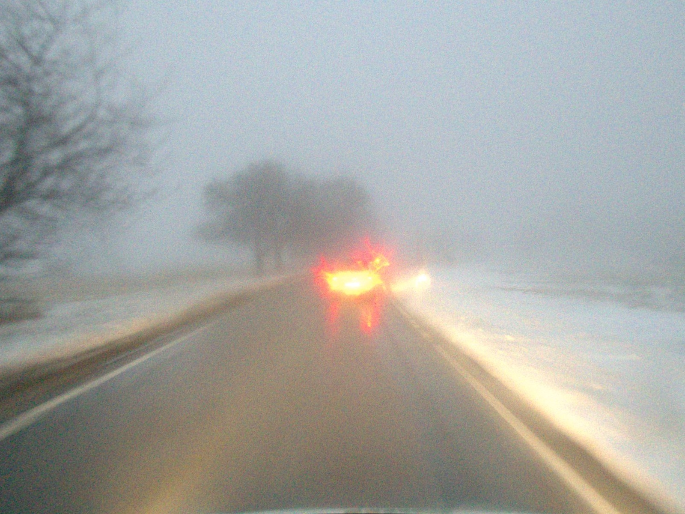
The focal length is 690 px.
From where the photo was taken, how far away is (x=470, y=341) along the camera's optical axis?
11843 millimetres

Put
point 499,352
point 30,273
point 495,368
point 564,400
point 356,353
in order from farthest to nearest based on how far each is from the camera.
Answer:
1. point 30,273
2. point 356,353
3. point 499,352
4. point 495,368
5. point 564,400

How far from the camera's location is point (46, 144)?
1384 centimetres

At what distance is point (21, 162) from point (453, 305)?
40.1 ft

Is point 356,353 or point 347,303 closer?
point 356,353

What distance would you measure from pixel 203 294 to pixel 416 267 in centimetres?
734

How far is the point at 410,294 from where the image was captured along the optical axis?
25.5m

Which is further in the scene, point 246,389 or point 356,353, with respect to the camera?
point 356,353

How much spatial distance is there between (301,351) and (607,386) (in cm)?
476

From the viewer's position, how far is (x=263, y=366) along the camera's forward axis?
9376 mm

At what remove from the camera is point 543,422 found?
6464 mm

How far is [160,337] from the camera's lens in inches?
509

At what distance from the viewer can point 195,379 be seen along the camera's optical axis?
8380 mm

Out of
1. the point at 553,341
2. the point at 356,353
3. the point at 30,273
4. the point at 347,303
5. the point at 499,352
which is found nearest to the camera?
the point at 499,352

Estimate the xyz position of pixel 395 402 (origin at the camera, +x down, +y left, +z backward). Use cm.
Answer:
(143, -55, -715)

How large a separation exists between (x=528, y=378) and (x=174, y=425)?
4133 millimetres

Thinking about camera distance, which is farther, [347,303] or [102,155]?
[347,303]

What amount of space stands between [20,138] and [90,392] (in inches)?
281

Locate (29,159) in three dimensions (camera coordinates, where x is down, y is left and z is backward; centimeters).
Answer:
(-164, 552, -1234)

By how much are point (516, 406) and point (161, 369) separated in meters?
4.62

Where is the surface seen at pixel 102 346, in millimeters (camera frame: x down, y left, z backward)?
(1434, 4020, -11718)

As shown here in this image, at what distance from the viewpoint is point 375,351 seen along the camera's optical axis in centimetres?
1105

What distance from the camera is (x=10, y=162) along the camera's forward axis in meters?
13.3
